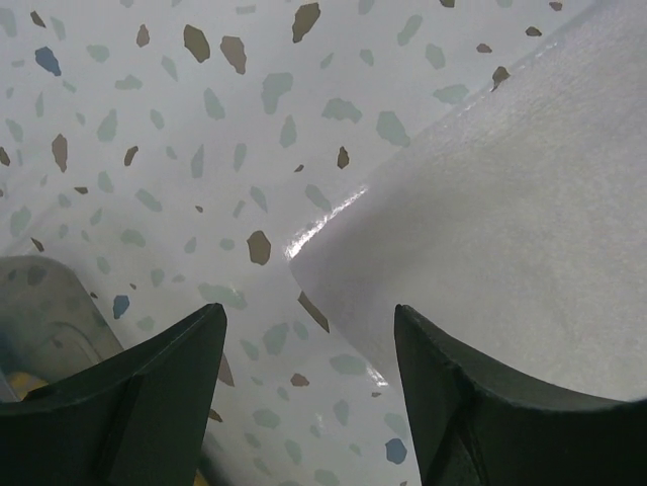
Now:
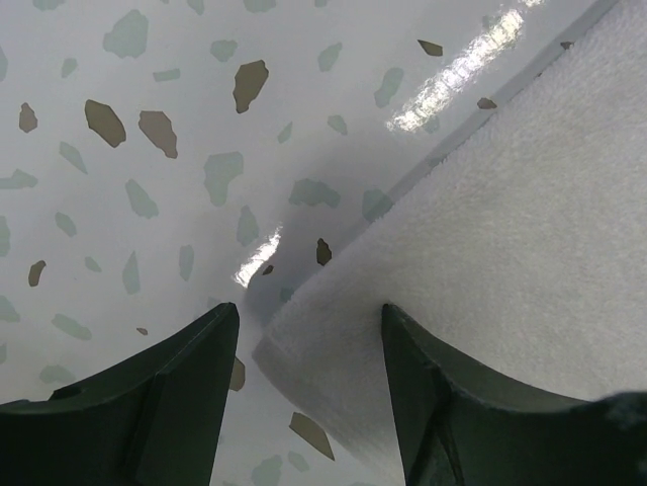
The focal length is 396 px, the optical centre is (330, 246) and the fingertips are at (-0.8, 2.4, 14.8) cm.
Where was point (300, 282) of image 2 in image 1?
[323, 180]
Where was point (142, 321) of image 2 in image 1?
[199, 201]
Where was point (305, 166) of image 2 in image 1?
[338, 88]
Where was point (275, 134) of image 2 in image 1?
[319, 61]
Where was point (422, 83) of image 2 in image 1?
[435, 29]
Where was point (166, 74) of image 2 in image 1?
[245, 9]
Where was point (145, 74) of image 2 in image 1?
[230, 8]
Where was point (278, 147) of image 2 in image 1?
[320, 71]
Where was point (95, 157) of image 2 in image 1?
[185, 69]
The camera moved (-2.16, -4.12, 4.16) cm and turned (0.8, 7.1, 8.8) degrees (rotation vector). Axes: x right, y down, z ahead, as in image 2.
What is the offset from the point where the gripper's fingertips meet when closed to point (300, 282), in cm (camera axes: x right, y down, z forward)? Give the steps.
Match in image 1: (323, 180)
Lens distortion: small
Corrected for the turn = (323, 180) rotated by (-0.8, -7.1, -8.8) degrees = (264, 191)
Disparity in y = 191 − 282 = -91 px
Pixels from centre = 191 − 246 = -55 px
Depth = (focal length × move down − pixels from centre × move ahead) / disparity = (396 × (-4.12) − (-55) × 4.16) / (-91) = (-1631.52 − (-228.8)) / (-91) = -1402.72 / (-91) = 15.4 cm
Right of the camera = (x − centre x) × depth / focal length = (300 − 330) × 15.4 / 396 = -1.2 cm
Down from the camera = (y − centre y) × depth / focal length = (282 − 246) × 15.4 / 396 = 1.4 cm
Offset = (right, down, depth) − fingertips = (-1.2, 1.4, 15.4) − (-0.8, 2.4, 14.8) = (-0.4, -1.0, 0.6) cm
Would closing now pinch that exact spot? maybe
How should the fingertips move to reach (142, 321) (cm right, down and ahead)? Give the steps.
Match in image 1: (199, 201)
Lens distortion: small
Corrected for the turn = (199, 201) rotated by (-0.8, -7.1, -8.8) degrees = (137, 230)
Disparity in y = 230 − 321 = -91 px
Pixels from centre = 230 − 246 = -16 px
Depth = (focal length × move down − pixels from centre × move ahead) / disparity = (396 × (-4.12) − (-16) × 4.16) / (-91) = (-1631.52 − (-66.56)) / (-91) = -1564.96 / (-91) = 17.2 cm
Right of the camera = (x − centre x) × depth / focal length = (142 − 330) × 17.2 / 396 = -8.2 cm
Down from the camera = (y − centre y) × depth / focal length = (321 − 246) × 17.2 / 396 = 3.3 cm
Offset = (right, down, depth) − fingertips = (-8.2, 3.3, 17.2) − (-0.8, 2.4, 14.8) = (-7.4, 0.9, 2.4) cm
Would closing now pinch that exact spot? no
